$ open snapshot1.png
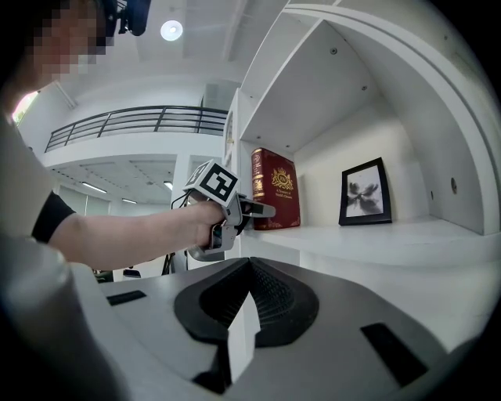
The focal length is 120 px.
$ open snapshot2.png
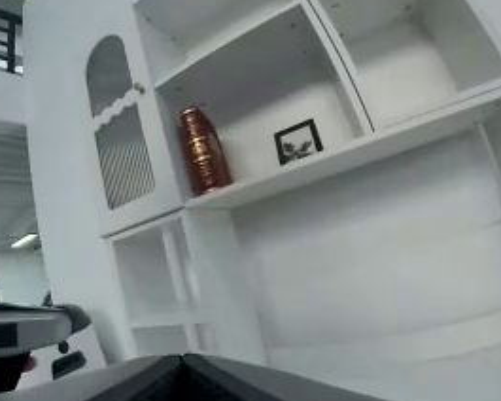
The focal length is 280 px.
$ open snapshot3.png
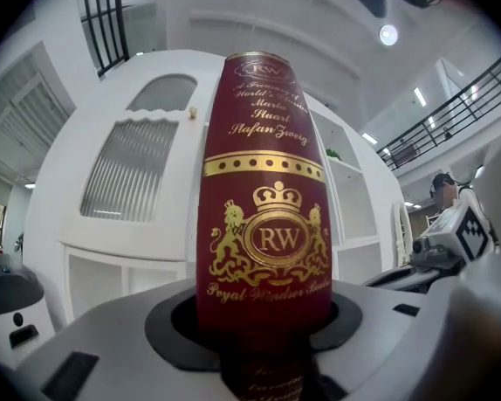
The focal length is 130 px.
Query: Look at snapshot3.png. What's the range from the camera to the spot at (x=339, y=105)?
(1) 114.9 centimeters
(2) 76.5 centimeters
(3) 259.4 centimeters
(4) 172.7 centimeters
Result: 3
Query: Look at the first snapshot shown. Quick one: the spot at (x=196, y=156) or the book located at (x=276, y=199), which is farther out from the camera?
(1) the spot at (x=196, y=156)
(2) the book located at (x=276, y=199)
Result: 1
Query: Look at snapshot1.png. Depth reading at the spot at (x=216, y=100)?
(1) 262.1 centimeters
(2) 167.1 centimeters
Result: 1
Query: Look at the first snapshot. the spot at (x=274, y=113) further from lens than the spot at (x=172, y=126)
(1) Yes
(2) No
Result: 2
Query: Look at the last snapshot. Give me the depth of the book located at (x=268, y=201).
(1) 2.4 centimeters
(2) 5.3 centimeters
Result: 2
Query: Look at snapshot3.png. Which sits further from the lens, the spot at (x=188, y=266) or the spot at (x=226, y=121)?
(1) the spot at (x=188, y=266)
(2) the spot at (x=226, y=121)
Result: 1
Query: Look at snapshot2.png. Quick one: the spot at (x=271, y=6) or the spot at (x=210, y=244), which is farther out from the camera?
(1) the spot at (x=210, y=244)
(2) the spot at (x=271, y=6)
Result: 2
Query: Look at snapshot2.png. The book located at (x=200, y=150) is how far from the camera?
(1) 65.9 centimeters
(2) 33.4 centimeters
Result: 1
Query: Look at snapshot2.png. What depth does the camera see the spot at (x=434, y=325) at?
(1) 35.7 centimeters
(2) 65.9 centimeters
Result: 2
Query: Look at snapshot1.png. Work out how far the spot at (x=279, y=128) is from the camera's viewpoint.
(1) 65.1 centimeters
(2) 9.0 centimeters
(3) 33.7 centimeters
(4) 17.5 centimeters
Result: 3
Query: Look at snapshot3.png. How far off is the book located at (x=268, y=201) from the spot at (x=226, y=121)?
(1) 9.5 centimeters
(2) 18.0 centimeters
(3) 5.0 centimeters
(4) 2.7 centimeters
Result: 3
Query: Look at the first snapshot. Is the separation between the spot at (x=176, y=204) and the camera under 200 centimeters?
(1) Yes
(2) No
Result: 1
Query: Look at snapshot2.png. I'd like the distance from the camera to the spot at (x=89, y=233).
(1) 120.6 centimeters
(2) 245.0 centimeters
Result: 1
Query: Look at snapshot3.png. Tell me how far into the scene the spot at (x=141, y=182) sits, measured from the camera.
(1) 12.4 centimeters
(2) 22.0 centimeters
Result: 2
